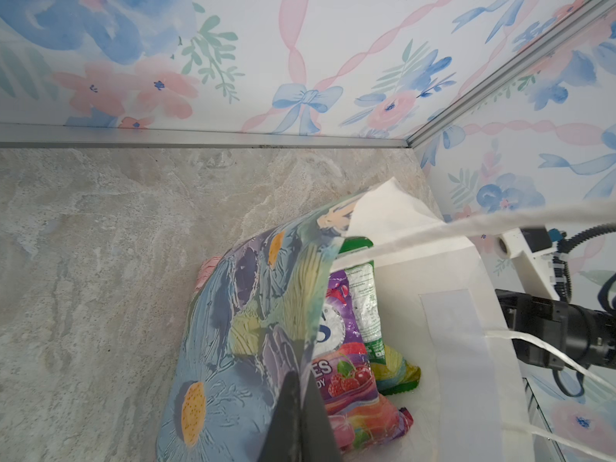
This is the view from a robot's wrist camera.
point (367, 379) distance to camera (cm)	19.4
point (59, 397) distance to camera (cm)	22.4
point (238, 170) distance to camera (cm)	41.4
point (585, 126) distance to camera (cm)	58.8
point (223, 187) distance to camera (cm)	38.8
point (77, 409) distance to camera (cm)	22.7
